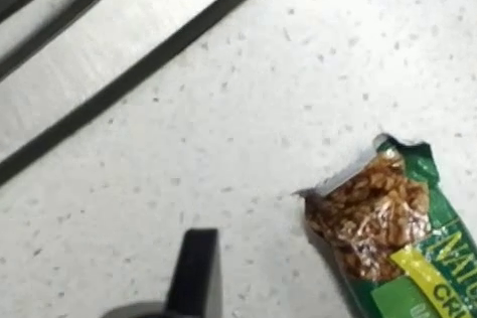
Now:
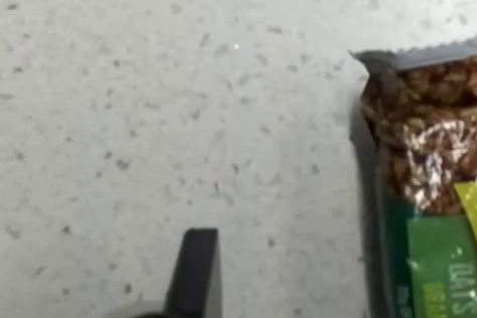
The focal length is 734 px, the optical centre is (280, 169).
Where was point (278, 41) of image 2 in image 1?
[232, 196]
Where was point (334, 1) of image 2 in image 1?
[258, 152]
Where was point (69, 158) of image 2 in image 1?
out of view
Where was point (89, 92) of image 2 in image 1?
[117, 287]
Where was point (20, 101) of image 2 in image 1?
[72, 314]
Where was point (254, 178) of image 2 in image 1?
[257, 297]
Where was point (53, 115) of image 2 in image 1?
[100, 314]
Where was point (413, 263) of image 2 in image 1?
out of view
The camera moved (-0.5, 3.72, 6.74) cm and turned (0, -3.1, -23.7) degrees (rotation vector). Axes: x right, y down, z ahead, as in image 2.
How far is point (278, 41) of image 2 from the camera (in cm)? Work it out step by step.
Same point in image 1: (232, 196)
Lens distortion: small
Corrected for the turn = (232, 196) rotated by (0, 3.1, 23.7) degrees = (264, 183)
Disparity in y = 183 - 41 = 142 px
Pixels from centre = 183 - 169 = 14 px
Depth = (focal length * move down - pixels from centre * move ahead) / disparity = (734 * 3.72 - 14 * 6.74) / 142 = (2730.48 - 94.36) / 142 = 2636.12 / 142 = 18.6 cm
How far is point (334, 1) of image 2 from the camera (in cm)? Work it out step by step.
Same point in image 1: (258, 152)
Lens distortion: small
Corrected for the turn = (258, 152) rotated by (0, 3.1, 23.7) degrees = (305, 153)
Disparity in y = 153 - 1 = 152 px
Pixels from centre = 153 - 169 = -16 px
Depth = (focal length * move down - pixels from centre * move ahead) / disparity = (734 * 3.72 - (-16) * 6.74) / 152 = (2730.48 - (-107.84)) / 152 = 2838.32 / 152 = 18.7 cm
